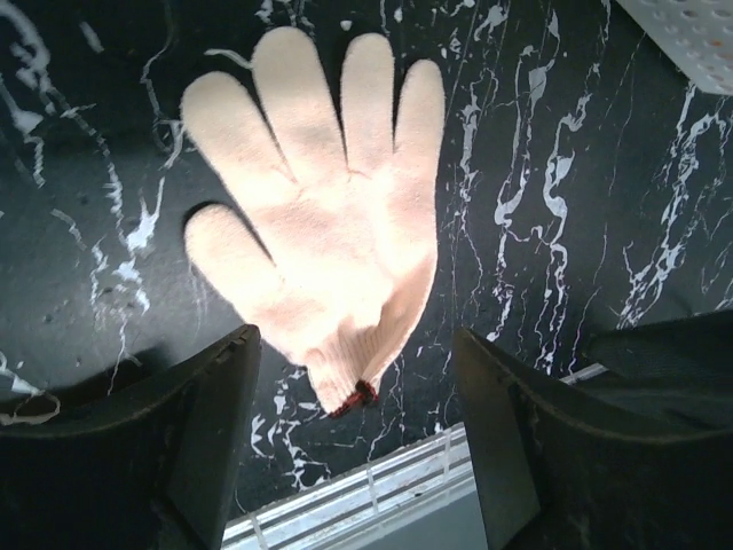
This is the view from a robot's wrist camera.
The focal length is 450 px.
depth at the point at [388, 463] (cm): 35.0
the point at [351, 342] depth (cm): 26.5
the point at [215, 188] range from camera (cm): 20.6
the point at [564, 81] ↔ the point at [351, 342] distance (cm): 19.9
